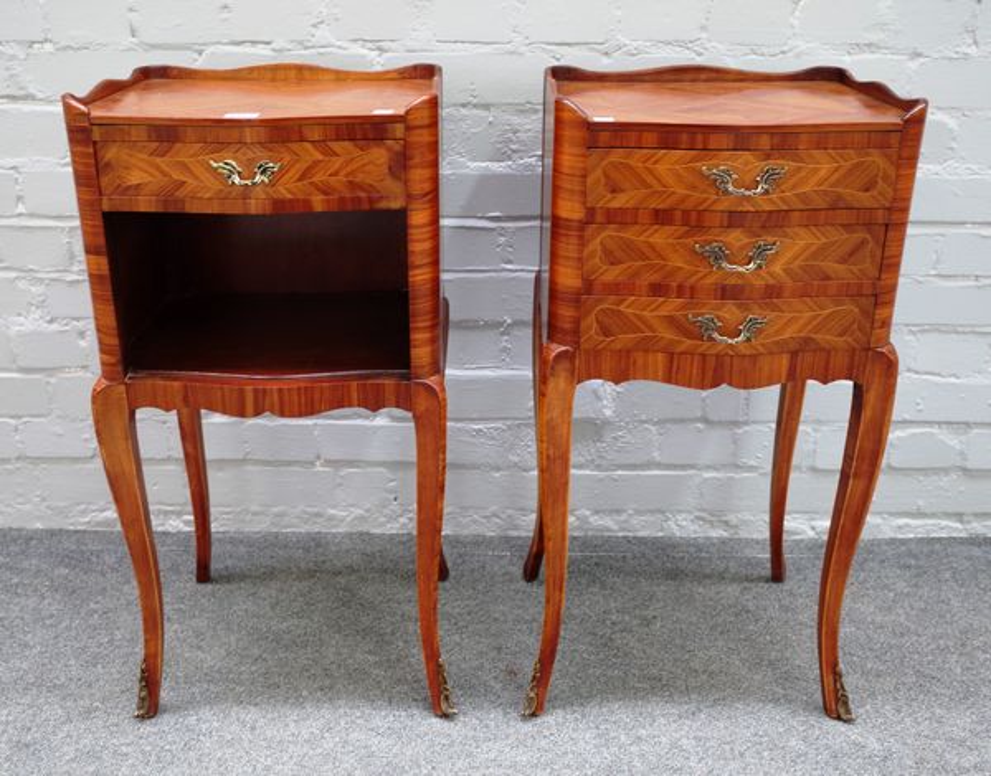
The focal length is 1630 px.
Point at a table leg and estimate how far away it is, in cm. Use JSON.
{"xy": [554, 507], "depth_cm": 186.6}
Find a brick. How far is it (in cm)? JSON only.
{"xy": [91, 65], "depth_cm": 209.0}
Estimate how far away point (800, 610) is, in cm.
217.4
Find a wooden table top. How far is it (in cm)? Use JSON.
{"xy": [258, 101], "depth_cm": 179.4}
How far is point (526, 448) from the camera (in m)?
2.313
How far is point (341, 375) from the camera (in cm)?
180.1
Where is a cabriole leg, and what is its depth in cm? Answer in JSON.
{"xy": [853, 512], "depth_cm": 188.6}
